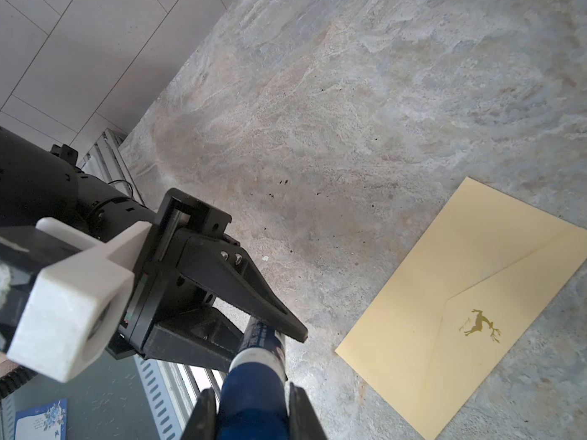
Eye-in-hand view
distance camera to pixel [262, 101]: 46cm
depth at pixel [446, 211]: 32cm
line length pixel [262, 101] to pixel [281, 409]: 44cm
